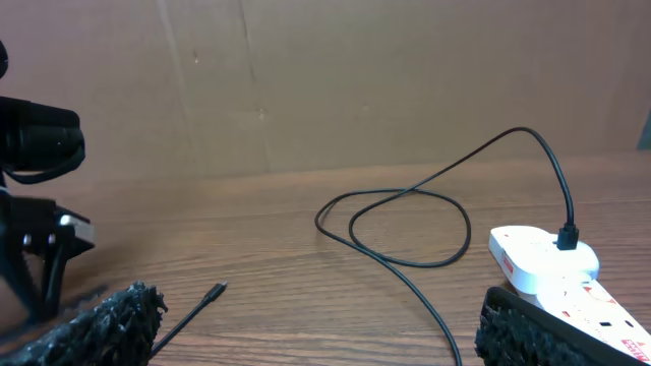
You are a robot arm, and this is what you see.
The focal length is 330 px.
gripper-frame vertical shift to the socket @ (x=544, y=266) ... down: 10.7 cm
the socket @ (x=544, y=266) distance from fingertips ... 26.1 cm
